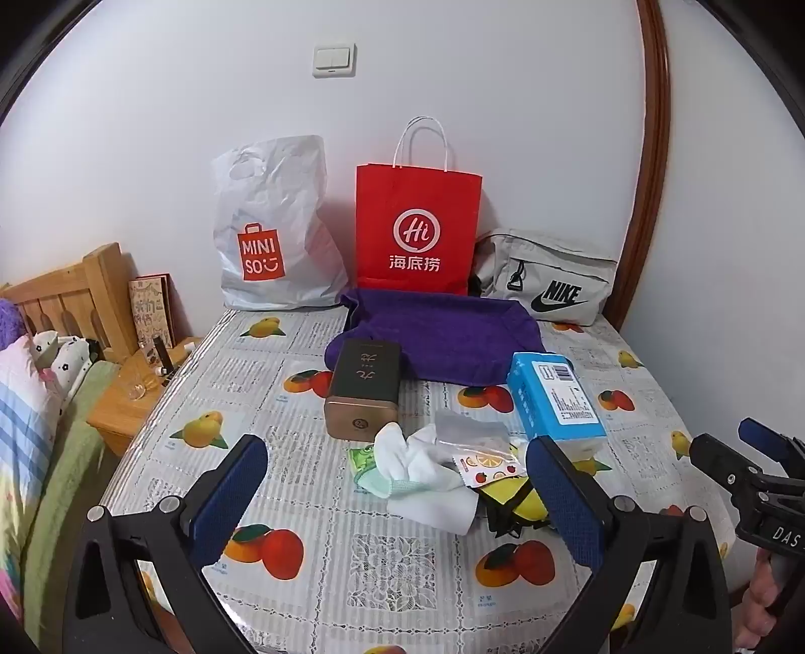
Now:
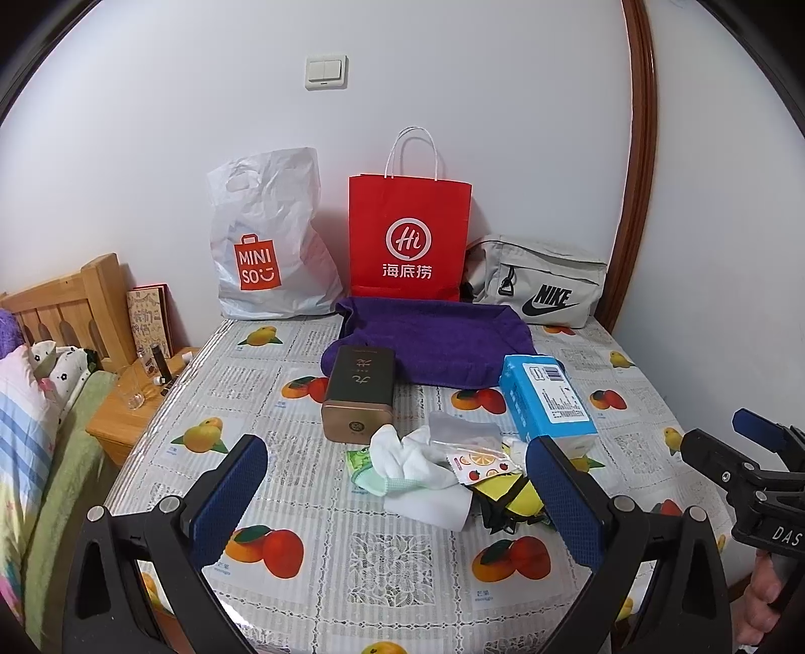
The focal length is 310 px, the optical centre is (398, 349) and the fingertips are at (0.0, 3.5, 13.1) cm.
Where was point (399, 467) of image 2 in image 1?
[404, 469]
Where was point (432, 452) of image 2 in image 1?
[438, 452]
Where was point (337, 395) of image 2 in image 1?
[341, 390]
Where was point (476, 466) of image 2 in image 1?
[483, 468]
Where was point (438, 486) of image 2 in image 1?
[443, 488]
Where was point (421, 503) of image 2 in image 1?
[426, 505]
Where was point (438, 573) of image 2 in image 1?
[441, 577]
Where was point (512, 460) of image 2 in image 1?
[520, 462]
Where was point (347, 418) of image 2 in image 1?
[351, 415]
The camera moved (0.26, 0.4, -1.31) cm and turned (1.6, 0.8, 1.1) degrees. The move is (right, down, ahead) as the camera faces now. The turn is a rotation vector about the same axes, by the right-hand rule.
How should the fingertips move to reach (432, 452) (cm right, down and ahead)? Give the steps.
Same point in image 1: (438, 452)
Lens distortion: too large to triangulate
Depth by eye ≈ 29.7 cm
Right of the camera ≈ 3.5 cm
Down from the camera ≈ 10.3 cm
Offset = (right, down, depth) − fingertips = (3.5, 10.3, 29.7) − (0.0, 3.5, 13.1) = (3.5, 6.8, 16.6) cm
Between the fingers? no
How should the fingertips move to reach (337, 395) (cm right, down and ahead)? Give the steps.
Same point in image 1: (341, 390)
Lens distortion: small
Corrected for the turn = (341, 390) rotated by (-1.6, -0.8, -1.1) degrees = (337, 400)
Shift in y = 400 − 395 = 5 px, too small to triangulate
Depth by eye ≈ 34.0 cm
Right of the camera = (x − centre x) × depth ÷ focal length = (337 − 398) × 34.0 ÷ 310 = -6.7 cm
Down from the camera = (y − centre y) × depth ÷ focal length = (395 − 349) × 34.0 ÷ 310 = 5.0 cm
Offset = (right, down, depth) − fingertips = (-6.7, 5.0, 34.0) − (0.0, 3.5, 13.1) = (-6.7, 1.5, 20.9) cm
Between the fingers? no
